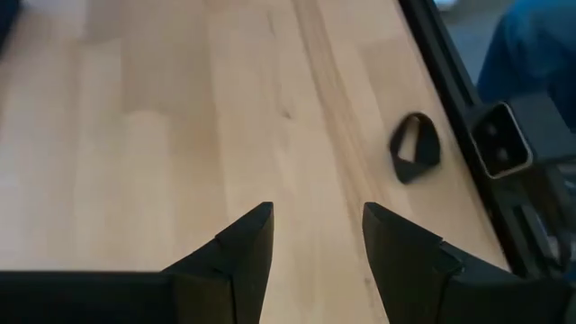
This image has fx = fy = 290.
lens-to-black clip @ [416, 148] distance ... 22.6 centimetres
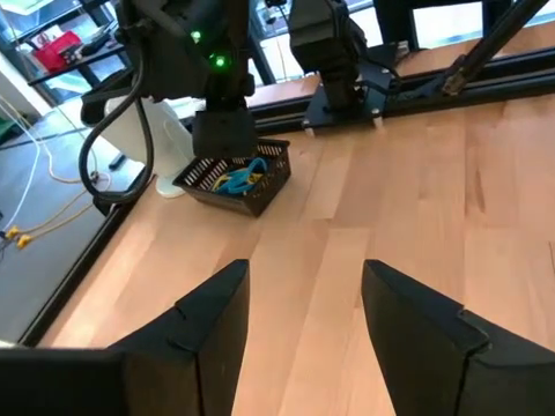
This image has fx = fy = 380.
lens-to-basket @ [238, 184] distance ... 51.9 centimetres
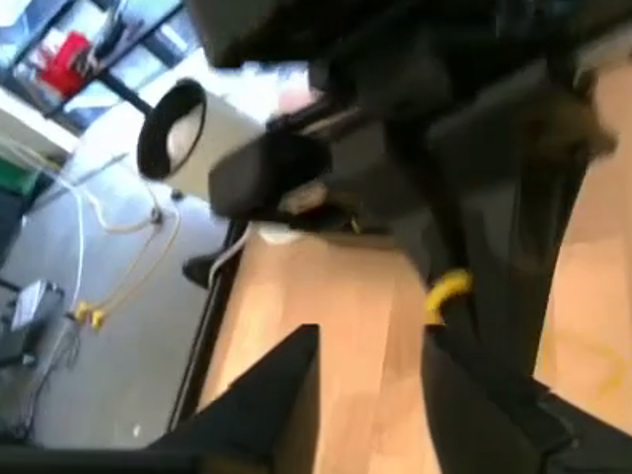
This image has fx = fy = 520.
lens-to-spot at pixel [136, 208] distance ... 330.3 centimetres
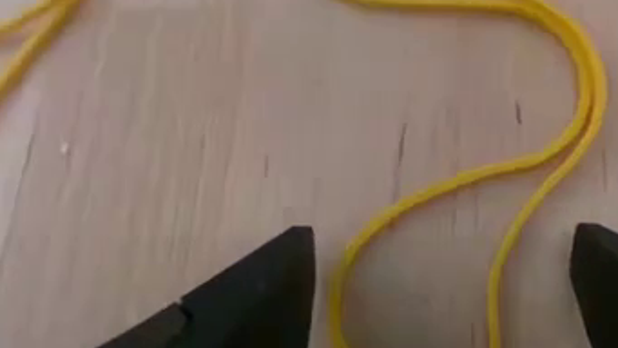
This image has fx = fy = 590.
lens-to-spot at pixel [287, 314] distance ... 8.7 centimetres
